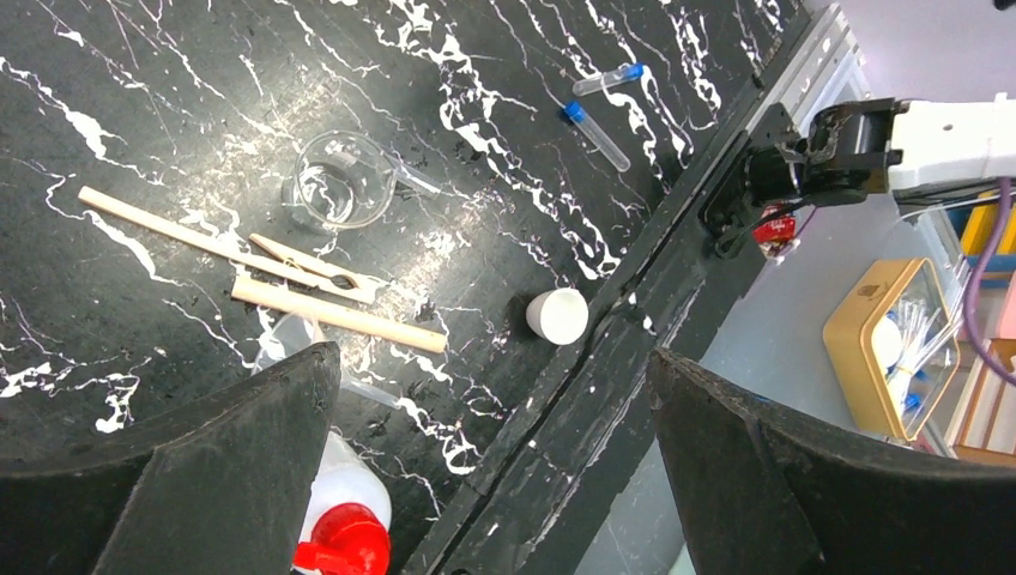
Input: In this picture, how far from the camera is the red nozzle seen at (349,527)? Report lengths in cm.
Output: 23.8
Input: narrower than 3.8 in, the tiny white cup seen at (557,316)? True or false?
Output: True
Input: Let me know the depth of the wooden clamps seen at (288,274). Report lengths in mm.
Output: 340
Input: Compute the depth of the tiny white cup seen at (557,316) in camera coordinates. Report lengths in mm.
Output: 414
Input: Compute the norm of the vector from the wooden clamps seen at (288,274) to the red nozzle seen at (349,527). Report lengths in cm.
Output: 17.2
